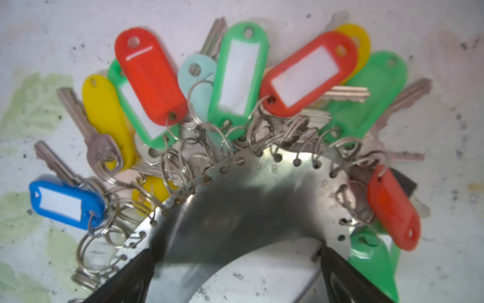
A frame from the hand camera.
**Question:** From the camera's view, which side of the green tag @ 244,46 should you push, left or right, to slide it away from the yellow tag @ 104,112?
**Answer:** Left

**Question:** Does the left side of the frame lie nearer to the blue tag @ 61,202 than the right side does?
**Answer:** Yes

**Question:** In the picture, if the green tag @ 244,46 slid a little to the left, would the sideways gap between the green tag @ 244,46 and the blue tag @ 61,202 widen?
**Answer:** No

**Question:** If the red tag @ 389,201 and the yellow tag @ 104,112 swapped places, on which side of the red tag @ 389,201 would the yellow tag @ 104,112 then be in the image, right or left?
**Answer:** Right

**Question:** Hand placement for shoving the red tag @ 389,201 away from the gripper: right or left side of it, from the camera's view?
**Answer:** Left

